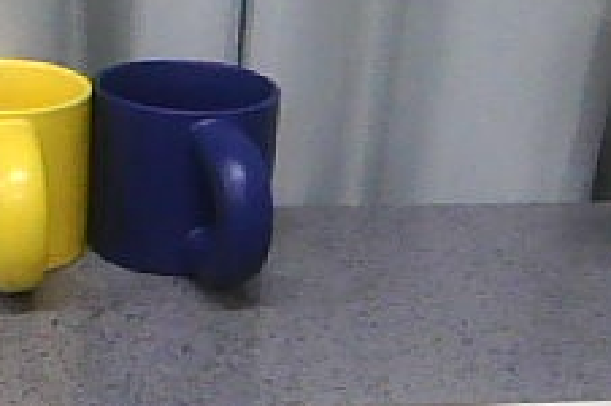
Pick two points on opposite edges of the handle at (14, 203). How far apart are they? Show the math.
Actual size ≈ 7.4 cm
Endpoints: (14, 120), (14, 290)
Apparent size = 290 - 120 = 170 px
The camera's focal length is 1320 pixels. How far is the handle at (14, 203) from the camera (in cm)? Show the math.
Distance = focal length * actual size / apparent size = 1320 * 7.4 / 170 = 57.5 cm
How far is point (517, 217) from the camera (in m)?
0.718
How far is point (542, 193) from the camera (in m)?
0.734
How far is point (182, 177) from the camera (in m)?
0.603
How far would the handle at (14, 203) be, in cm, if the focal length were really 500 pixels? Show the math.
Distance = focal length * actual size / apparent size = 500 * 7.4 / 170 = 21.8 cm
